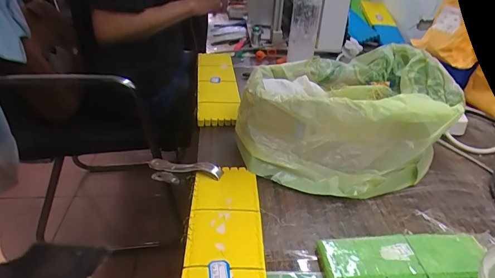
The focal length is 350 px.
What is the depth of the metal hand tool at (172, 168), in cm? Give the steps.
Edge pixels: (149, 167), (223, 173)
True span across the line of sight: about 10.5 cm
Span in pixels = sqrt((223 - 149)^2 + (173 - 167)^2) = 74 px
Distance from the camera = focal length * true span / span in pixels = 350 * 10.5 / 74 = 49.7 cm
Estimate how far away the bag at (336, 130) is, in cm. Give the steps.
Edge pixels: (237, 145), (465, 106)
True span across the line of sight: about 34.2 cm
Span in pixels = sqrt((465 - 237)^2 + (145 - 106)^2) = 231 px
Distance from the camera = focal length * true span / span in pixels = 350 * 34.2 / 231 = 51.8 cm
